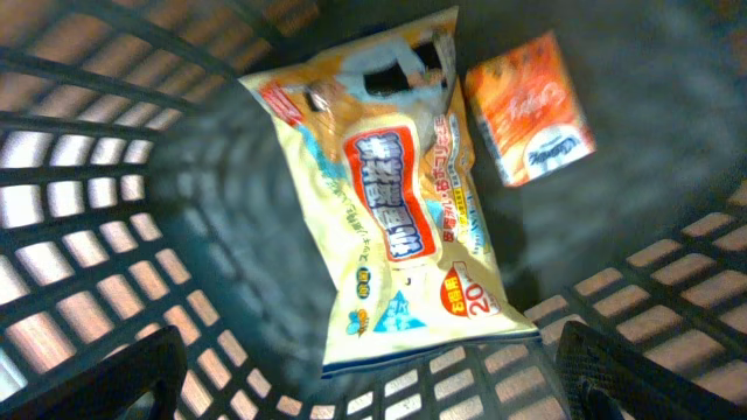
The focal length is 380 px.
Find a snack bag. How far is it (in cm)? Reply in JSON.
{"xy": [364, 105], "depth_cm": 21.0}
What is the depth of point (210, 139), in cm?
26.3
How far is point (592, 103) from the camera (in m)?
0.24
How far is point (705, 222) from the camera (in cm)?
22.7
